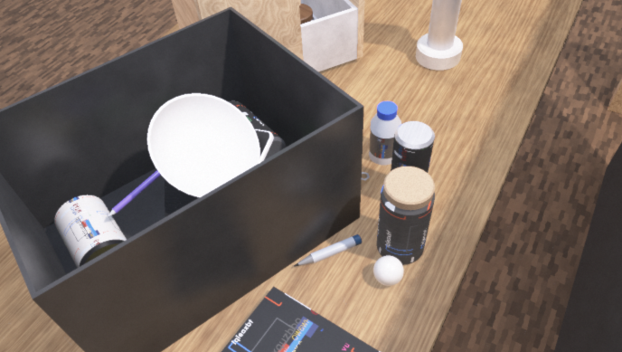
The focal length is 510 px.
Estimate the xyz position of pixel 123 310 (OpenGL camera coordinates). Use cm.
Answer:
(-20.5, -14.7, -54.3)

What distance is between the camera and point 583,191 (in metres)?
1.59

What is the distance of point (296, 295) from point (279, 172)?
20.1 cm

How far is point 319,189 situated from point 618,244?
2.479ft

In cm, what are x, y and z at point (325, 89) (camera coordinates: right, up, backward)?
(1.9, 10.9, -64.2)

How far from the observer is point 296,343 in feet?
2.04

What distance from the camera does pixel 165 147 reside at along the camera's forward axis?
0.66m

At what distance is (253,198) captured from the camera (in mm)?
570

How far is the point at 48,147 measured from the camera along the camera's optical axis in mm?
700

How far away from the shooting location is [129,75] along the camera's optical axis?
0.72 m

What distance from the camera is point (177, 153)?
66.4cm

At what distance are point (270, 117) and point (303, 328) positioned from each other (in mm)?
359

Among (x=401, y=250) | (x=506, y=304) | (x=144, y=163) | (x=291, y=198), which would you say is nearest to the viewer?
(x=291, y=198)

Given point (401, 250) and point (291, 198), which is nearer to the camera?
point (291, 198)

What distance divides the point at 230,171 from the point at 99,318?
0.25 meters

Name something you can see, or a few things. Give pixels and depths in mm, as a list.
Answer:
- bowl [201,143]: 684 mm
- bottle [383,133]: 778 mm
- marker [331,251]: 712 mm

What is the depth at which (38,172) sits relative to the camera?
0.71m
